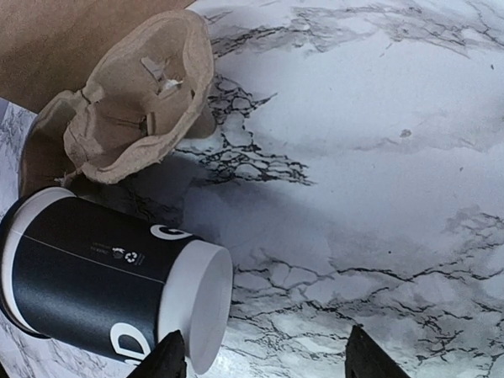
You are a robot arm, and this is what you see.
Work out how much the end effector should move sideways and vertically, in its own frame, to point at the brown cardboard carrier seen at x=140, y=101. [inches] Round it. left by 3 in, up by 3 in
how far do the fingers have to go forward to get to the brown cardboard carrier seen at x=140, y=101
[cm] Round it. 14 cm
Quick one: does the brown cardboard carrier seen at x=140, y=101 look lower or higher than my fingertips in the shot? higher
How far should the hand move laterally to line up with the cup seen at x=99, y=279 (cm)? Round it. left by 7 cm
